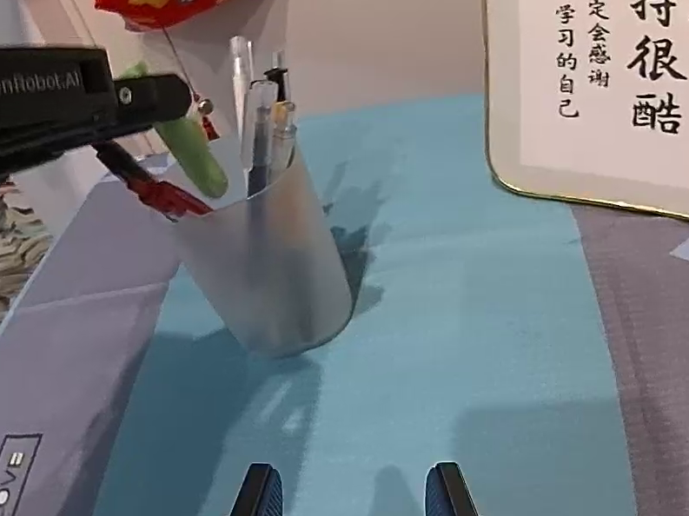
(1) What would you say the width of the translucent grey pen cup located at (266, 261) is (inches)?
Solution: 2.6 in.
